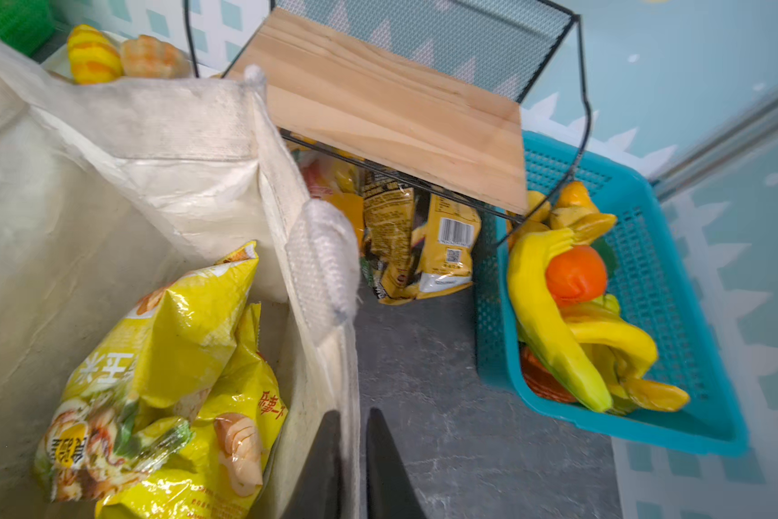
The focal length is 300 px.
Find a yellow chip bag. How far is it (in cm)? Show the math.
Pixel: (135, 393)
Opposite edges: (109, 332), (197, 412)
Apparent span = sqrt((197 - 109)^2 + (412 - 332)^2) = 119 px
Physical span: about 6.0 cm
Distance = focal length * physical span / apparent span = 300 * 6.0 / 119 = 15.1 cm
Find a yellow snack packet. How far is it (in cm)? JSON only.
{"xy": [195, 499], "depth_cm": 13.2}
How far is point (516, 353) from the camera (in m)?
0.277
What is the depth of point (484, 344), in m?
0.360
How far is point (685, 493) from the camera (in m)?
0.333
